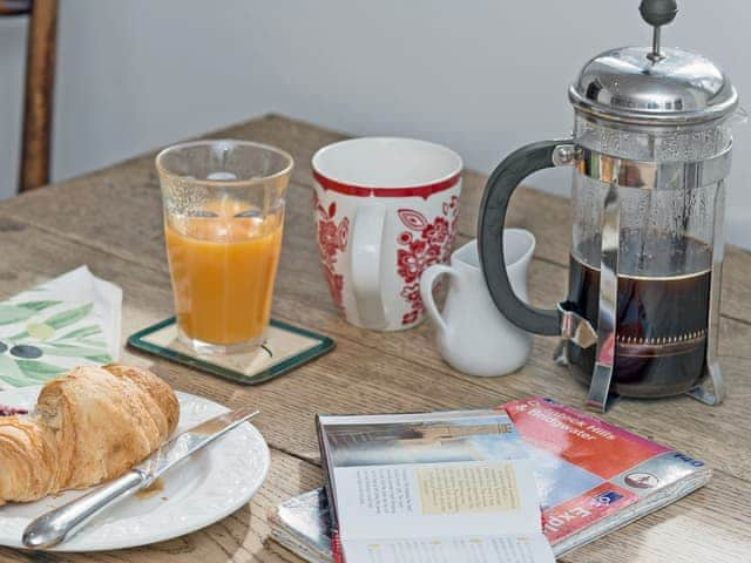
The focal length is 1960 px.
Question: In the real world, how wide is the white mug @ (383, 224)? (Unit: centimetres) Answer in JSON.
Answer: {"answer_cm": 9.1}

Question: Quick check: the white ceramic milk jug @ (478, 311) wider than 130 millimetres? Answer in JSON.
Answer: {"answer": false}

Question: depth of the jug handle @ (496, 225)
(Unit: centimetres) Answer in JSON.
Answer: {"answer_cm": 119.3}

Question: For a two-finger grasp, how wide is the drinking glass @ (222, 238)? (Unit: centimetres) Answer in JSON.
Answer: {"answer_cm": 7.2}

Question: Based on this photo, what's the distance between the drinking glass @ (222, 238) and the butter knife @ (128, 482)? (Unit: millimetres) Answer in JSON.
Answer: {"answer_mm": 224}

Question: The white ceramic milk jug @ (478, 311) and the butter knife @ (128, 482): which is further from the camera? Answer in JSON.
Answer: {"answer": "white ceramic milk jug"}

